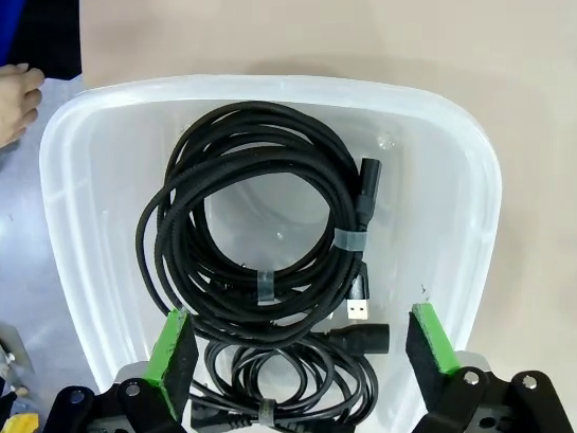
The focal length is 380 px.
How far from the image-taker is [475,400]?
8.2cm

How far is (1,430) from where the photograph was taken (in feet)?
6.091

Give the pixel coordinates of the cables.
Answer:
[255,241]

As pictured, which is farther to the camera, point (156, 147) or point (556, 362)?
point (556, 362)

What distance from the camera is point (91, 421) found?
8.4cm

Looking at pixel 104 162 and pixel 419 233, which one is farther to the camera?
pixel 419 233

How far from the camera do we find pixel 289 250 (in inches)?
11.14

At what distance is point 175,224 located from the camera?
0.207m

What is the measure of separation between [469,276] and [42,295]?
80.65 inches

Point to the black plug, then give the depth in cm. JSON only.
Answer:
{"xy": [367, 183], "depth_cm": 20.7}

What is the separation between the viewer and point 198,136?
0.654ft

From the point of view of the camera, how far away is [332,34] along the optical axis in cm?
22.5

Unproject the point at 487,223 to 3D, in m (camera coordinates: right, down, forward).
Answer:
(0.080, 0.003, 0.141)

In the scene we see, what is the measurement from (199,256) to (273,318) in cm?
6.0

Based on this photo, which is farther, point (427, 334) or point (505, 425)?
point (427, 334)

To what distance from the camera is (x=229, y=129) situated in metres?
0.197

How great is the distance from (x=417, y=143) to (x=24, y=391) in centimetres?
300.4

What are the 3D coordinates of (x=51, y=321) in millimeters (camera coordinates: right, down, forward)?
(-1269, 556, 1725)

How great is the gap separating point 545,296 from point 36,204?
5.798 feet

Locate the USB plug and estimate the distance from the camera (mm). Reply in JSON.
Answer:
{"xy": [358, 308], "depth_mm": 262}
